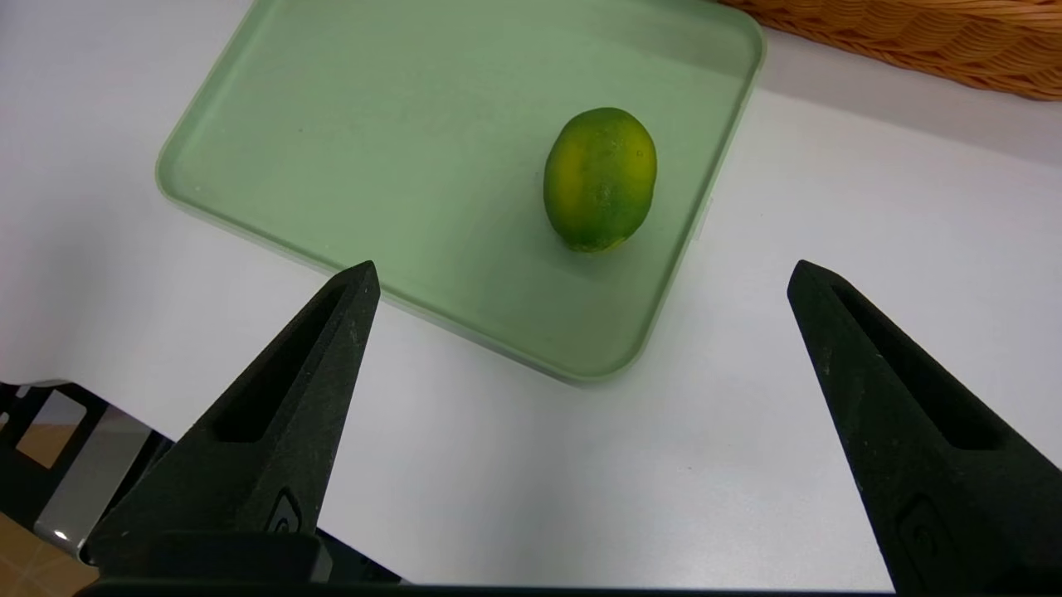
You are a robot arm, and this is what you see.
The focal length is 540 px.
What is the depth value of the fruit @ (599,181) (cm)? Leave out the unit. 28.4
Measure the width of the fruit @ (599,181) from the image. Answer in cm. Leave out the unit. 6.0
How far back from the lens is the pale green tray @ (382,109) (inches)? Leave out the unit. 15.4
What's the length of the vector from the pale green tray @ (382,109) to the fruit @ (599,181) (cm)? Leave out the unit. 19.6
